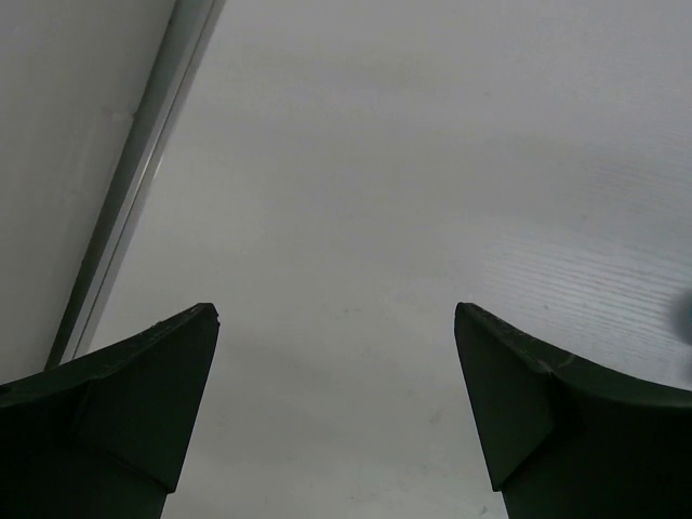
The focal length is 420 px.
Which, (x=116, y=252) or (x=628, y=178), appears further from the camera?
(x=116, y=252)

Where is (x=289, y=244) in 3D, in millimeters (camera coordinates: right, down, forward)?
(-46, -16, 329)

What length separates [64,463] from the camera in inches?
2.81

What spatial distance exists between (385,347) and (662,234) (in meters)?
0.200

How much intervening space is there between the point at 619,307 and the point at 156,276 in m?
0.345

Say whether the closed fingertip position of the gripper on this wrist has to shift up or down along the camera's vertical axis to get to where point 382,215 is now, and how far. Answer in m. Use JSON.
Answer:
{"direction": "up", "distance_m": 0.054}

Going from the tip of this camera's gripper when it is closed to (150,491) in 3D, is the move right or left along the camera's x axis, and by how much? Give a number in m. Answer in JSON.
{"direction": "left", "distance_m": 0.042}

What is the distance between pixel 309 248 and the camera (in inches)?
12.79

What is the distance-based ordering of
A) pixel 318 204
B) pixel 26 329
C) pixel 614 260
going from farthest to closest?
pixel 26 329, pixel 318 204, pixel 614 260

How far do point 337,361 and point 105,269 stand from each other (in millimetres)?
241

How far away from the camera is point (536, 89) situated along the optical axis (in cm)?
31.0

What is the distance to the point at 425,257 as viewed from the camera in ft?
1.005

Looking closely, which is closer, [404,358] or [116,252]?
[404,358]

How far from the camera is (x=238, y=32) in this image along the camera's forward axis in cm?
37.1

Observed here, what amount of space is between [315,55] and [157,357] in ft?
1.042

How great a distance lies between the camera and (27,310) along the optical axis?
0.383m

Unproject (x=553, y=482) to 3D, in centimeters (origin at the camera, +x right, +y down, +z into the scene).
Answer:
(3.8, 4.0, 7.8)

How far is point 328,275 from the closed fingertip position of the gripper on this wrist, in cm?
17.0

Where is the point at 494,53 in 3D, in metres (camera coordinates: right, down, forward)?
(0.111, -0.162, 0.321)

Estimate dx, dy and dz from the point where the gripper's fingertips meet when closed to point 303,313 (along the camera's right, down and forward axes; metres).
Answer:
(-0.028, 0.019, 0.168)

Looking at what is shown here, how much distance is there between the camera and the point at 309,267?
0.322 m

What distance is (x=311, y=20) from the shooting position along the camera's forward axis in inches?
14.10

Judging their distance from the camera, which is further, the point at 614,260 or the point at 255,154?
the point at 255,154

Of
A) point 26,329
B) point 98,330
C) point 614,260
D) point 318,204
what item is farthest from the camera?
point 26,329

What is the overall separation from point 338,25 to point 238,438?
340 millimetres

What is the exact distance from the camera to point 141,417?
0.317 feet

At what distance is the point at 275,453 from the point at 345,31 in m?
0.337
